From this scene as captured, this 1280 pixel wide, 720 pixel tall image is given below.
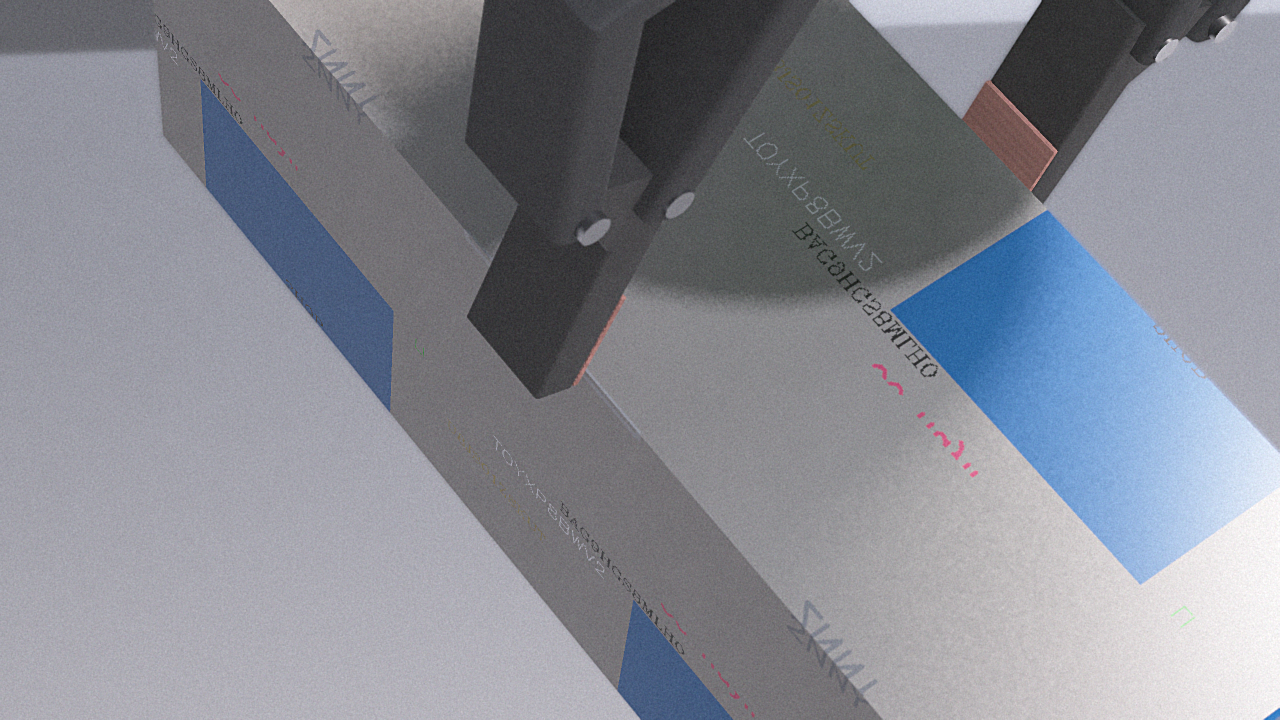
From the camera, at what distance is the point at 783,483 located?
0.44 meters

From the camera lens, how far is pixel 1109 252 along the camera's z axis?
2237 mm

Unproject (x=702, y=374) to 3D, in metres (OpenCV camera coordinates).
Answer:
(0.008, 0.002, 0.446)

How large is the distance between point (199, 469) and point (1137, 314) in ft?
3.67

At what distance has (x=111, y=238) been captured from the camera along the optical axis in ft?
7.91

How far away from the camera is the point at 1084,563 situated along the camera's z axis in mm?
435

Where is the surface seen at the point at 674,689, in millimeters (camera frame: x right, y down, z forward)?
(5, 48, 479)

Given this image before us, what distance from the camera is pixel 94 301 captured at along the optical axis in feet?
6.87

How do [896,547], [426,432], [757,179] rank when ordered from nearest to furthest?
[896,547]
[757,179]
[426,432]

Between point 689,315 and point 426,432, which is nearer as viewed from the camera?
point 689,315

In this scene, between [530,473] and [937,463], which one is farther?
[530,473]

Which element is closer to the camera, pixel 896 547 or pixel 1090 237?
pixel 896 547

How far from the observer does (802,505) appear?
0.44 metres

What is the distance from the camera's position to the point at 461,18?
473 millimetres

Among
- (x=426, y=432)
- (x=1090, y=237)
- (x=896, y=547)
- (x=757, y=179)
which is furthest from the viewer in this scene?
(x=1090, y=237)

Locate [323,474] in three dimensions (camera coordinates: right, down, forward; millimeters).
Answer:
(-146, 53, 1524)

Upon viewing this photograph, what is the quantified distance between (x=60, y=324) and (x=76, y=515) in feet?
1.88

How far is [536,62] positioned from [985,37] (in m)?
4.04

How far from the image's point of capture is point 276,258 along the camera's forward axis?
1.736 ft

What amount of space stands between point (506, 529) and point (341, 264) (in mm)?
48

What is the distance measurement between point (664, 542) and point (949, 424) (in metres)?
0.04

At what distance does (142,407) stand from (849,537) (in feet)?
4.28

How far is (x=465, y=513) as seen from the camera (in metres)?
1.43
